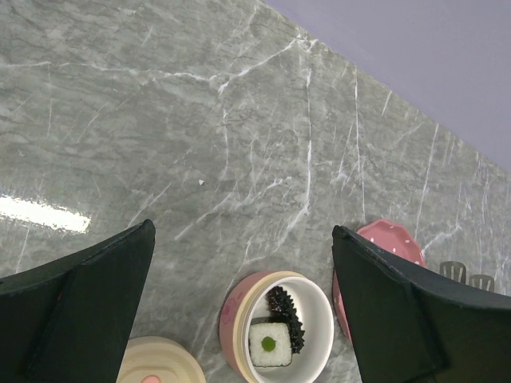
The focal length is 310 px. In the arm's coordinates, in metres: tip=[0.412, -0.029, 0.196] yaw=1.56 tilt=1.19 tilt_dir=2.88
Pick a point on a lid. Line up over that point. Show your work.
Lid: at (155, 359)
Going straight down, the gripper lands at: (147, 248)
Gap right in the image: about 0.011 m
Gap up in the image: about -0.097 m
Image right, in the arm's axes = (cos(yaw), sin(yaw)) = (cos(1.56), sin(1.56)) = (0.011, 1.000)
Image up, in the arm's axes = (-sin(yaw), cos(yaw)) = (-1.000, 0.011)
Move = gap right * image right + gap up * image up = 0.011 * (0.011, 1.000) + (-0.097) * (-1.000, 0.011) = (0.097, 0.010) m
Goal = tip + move = (0.412, -0.029) + (0.097, 0.010) = (0.509, -0.019) m
Distance to move = sqrt(0.097^2 + 0.010^2) = 0.098 m
Lined up to begin with (within 0.02 m)? 0.098 >= 0.02, so no
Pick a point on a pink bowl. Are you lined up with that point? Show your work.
Pink bowl: at (391, 235)
Going straight down, the gripper lands at: (147, 248)
Gap right in the image: about 0.355 m
Gap up in the image: about 0.034 m
Image right, in the arm's axes = (cos(yaw), sin(yaw)) = (cos(1.56), sin(1.56)) = (0.011, 1.000)
Image up, in the arm's axes = (-sin(yaw), cos(yaw)) = (-1.000, 0.011)
Move = gap right * image right + gap up * image up = 0.355 * (0.011, 1.000) + 0.034 * (-1.000, 0.011) = (-0.030, 0.355) m
Goal = tip + move = (0.412, -0.029) + (-0.030, 0.355) = (0.382, 0.326) m
Distance to move = sqrt((-0.030)^2 + 0.355^2) = 0.356 m
Lined up (within 0.02 m)? 0.356 >= 0.02, so no
